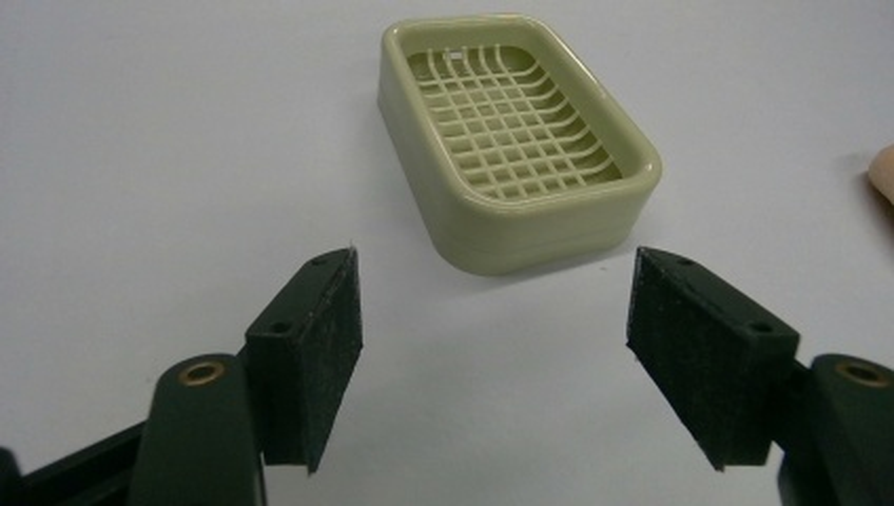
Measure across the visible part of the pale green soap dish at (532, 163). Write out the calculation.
True span ≈ 8.9 cm
Edges: (405, 173), (608, 95)
Apparent span = √((608 - 405)² + (173 - 95)²) = 217 px
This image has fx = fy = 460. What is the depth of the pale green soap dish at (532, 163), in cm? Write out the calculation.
Distance from the camera = focal length · true span / apparent span = 460 · 8.9 / 217 = 18.9 cm
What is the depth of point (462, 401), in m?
0.141
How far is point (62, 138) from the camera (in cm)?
18.6
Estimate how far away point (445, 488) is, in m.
0.126
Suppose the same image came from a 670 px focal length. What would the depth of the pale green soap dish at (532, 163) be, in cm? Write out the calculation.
Distance from the camera = focal length · true span / apparent span = 670 · 8.9 / 217 = 27.5 cm
